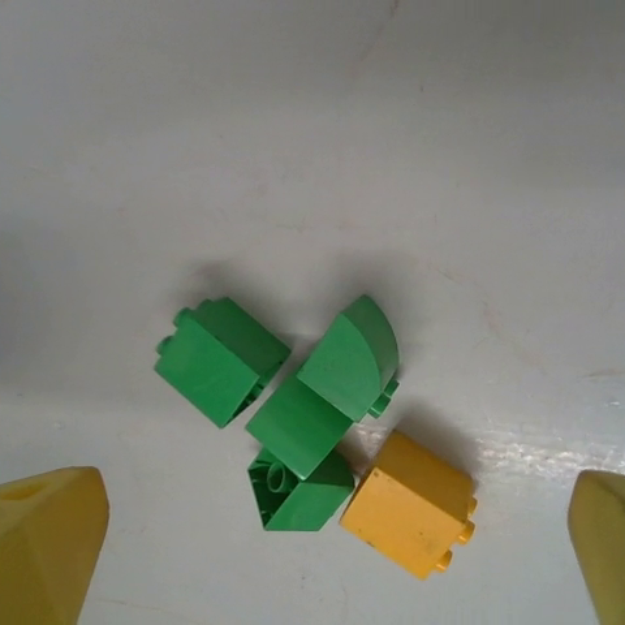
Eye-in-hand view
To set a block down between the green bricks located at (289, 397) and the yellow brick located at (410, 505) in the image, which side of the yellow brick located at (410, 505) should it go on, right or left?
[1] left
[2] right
[1]
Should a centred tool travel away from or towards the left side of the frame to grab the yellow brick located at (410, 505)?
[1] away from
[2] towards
[1]
